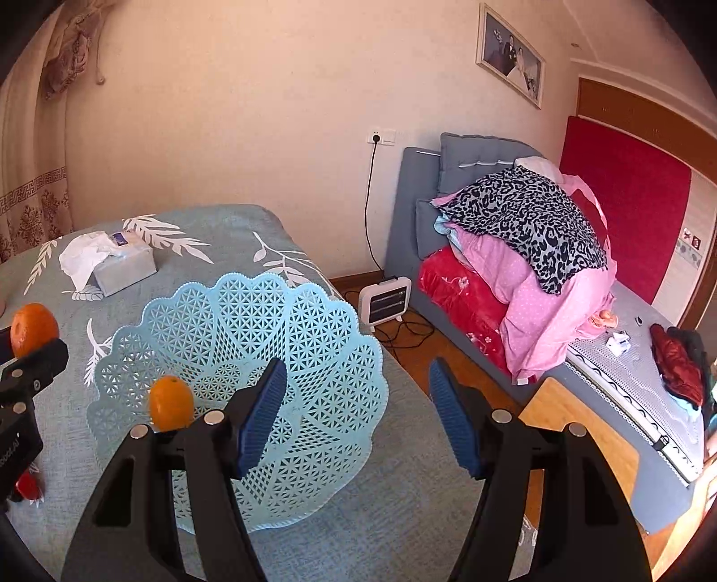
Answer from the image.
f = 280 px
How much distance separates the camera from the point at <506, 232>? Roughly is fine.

1.04 m

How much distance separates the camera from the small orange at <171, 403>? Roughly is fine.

0.15 m

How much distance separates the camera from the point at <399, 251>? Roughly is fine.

1.59 m

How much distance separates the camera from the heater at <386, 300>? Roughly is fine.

1.38 m

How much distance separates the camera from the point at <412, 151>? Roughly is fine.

1.35 m

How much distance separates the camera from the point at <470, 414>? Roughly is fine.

0.07 m

